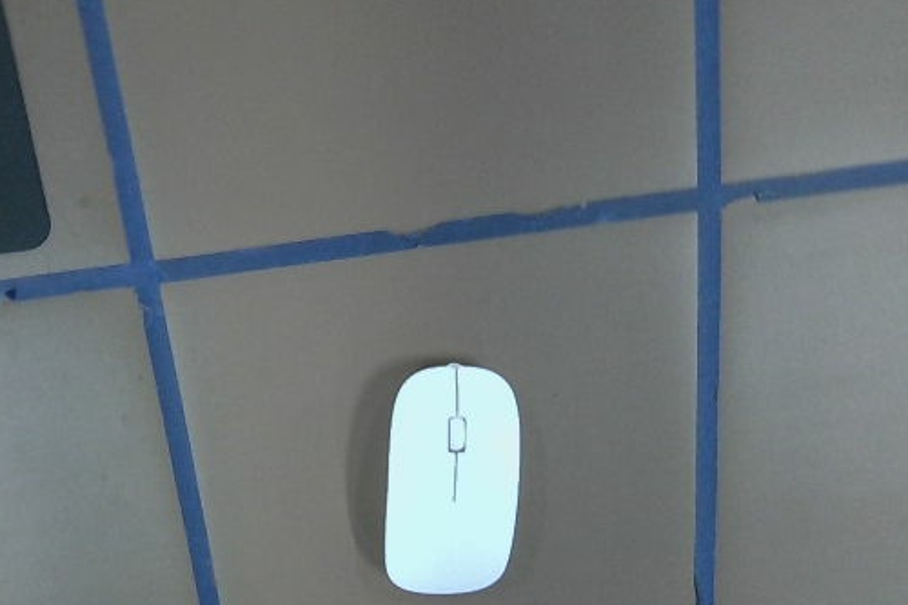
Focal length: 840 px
what is distance of the mouse to the camera
(Unit: centimetres) Number only. Answer: 38.3
Teleop here, how wide is the mouse so I can set the jaws, in centimetres? Number only. Answer: 5.9
